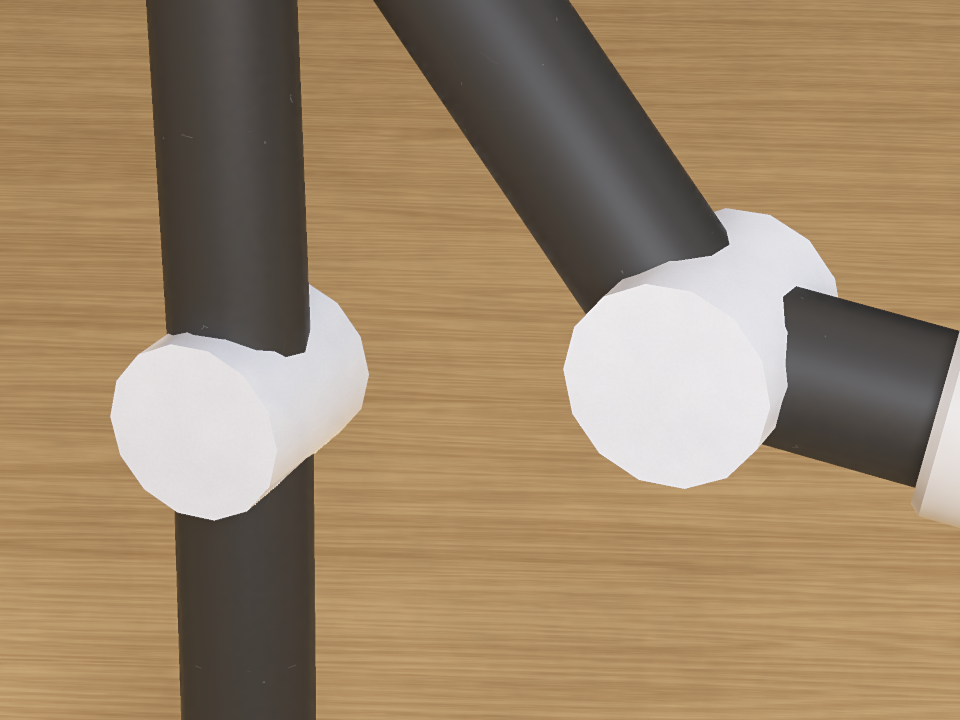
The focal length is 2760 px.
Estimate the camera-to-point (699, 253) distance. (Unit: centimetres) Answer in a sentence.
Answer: The range from the camera to point (699, 253) is 80 cm.
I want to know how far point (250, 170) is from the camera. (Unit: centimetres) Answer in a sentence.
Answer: Point (250, 170) is at a depth of 88 cm.
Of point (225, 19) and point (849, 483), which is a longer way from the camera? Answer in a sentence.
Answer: Of point (225, 19) and point (849, 483), the one with the larger depth is point (849, 483).
